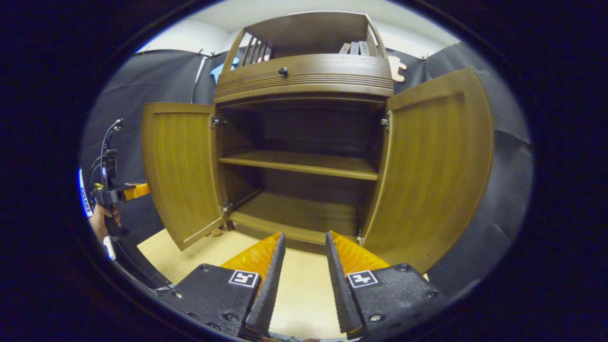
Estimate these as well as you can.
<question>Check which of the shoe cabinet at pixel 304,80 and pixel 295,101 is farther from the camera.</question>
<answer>Pixel 295,101.</answer>
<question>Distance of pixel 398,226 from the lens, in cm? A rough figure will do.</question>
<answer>24 cm.</answer>
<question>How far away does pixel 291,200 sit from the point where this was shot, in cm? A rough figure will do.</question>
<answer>76 cm.</answer>
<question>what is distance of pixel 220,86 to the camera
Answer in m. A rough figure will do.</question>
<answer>0.37 m.</answer>
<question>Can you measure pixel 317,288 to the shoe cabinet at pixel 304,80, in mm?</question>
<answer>682 mm.</answer>
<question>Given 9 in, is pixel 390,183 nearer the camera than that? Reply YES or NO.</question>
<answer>NO.</answer>
